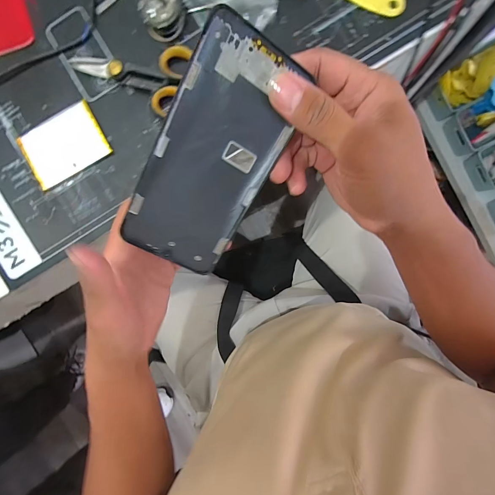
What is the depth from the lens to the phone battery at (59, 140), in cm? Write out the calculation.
Edge pixels: (28, 165), (99, 124)
Real size parallel to the image plane ≈ 8.9 cm
Size in the image = √((99 − 28)² + (165 − 124)²) = 82 px
Focal length ≈ 300 px
Depth = focal length × real size ÷ size in the image = 300 × 8.9 ÷ 82 = 32.6 cm
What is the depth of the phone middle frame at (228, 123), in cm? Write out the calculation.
Edge pixels: (265, 36), (169, 261)
Real size parallel to the image plane ≈ 16.2 cm
Size in the image = √((265 − 169)² + (261 − 36)²) = 245 px
Depth = focal length × real size ÷ size in the image = 300 × 16.2 ÷ 245 = 19.8 cm
